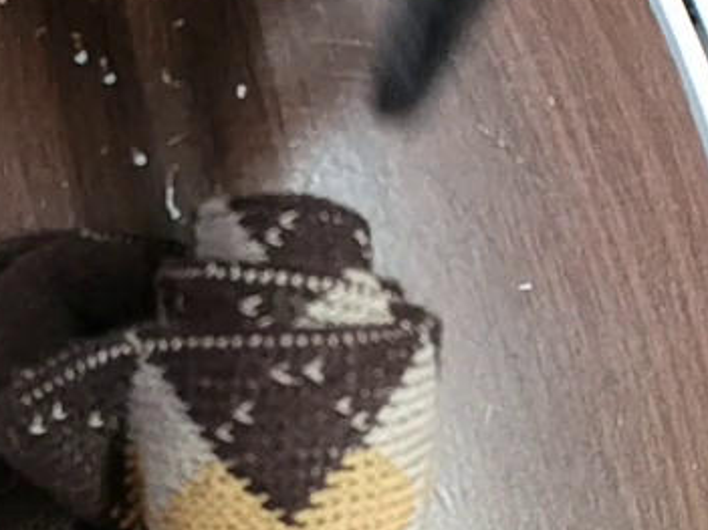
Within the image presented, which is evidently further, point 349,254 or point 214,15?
point 214,15

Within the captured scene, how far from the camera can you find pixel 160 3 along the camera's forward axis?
4.28 inches

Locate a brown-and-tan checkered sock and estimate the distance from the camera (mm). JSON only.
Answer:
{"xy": [285, 480], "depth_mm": 61}

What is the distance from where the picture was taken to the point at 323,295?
69 millimetres

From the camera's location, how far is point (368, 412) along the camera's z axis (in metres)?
0.07

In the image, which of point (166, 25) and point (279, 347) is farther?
point (166, 25)

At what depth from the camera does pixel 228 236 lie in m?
0.07

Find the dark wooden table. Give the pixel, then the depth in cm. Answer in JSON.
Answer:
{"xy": [602, 442], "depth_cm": 13.0}

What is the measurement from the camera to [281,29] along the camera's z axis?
0.384ft

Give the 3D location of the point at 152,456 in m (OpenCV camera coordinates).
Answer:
(-0.021, 0.020, 0.066)

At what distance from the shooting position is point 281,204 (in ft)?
0.25

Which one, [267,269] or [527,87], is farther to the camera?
[527,87]

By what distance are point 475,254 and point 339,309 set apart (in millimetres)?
61

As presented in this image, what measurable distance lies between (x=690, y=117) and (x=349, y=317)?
0.446ft

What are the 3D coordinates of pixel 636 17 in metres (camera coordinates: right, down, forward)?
(0.075, -0.065, 0.161)

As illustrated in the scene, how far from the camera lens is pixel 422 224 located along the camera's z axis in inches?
4.76

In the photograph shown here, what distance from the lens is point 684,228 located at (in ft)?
0.50

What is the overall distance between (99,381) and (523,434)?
82mm
